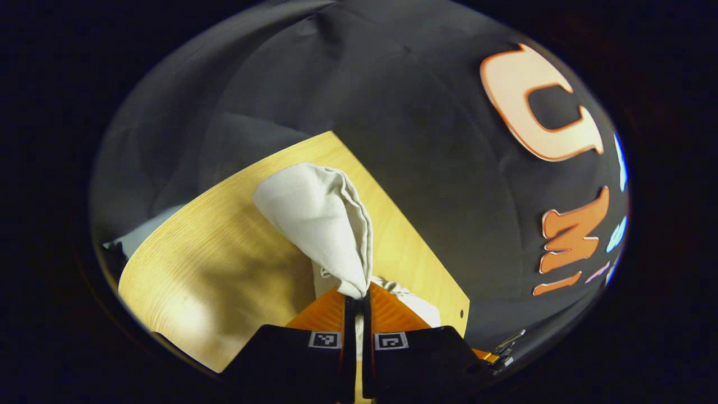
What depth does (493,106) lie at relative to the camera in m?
0.226

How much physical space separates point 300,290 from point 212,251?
0.156 m

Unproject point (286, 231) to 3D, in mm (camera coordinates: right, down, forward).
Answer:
(-56, 22, 128)

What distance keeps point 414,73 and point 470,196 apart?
35.5 centimetres

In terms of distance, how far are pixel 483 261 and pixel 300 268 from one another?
2.014 feet

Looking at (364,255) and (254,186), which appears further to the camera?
(254,186)

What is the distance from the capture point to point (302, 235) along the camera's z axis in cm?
12.7

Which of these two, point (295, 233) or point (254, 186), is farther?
point (254, 186)

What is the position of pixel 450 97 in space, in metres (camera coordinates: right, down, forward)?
(0.185, -0.249, 0.268)

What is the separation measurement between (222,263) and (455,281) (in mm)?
864

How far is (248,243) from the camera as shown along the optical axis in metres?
0.238

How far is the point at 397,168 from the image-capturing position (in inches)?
18.04

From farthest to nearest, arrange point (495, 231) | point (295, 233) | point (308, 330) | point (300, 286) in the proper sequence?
point (495, 231)
point (300, 286)
point (295, 233)
point (308, 330)

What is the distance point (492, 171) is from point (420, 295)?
17.60 inches

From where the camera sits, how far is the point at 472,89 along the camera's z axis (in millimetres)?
227

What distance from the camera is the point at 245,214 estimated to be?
258 mm

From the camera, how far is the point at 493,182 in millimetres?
333

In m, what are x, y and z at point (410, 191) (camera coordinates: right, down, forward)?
(0.144, -0.047, 0.492)

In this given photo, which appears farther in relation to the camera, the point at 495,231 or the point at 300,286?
the point at 495,231

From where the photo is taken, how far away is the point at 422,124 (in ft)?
1.122

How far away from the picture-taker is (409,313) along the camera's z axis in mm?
87

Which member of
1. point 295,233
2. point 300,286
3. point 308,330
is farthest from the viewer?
point 300,286

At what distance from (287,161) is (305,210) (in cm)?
29.3
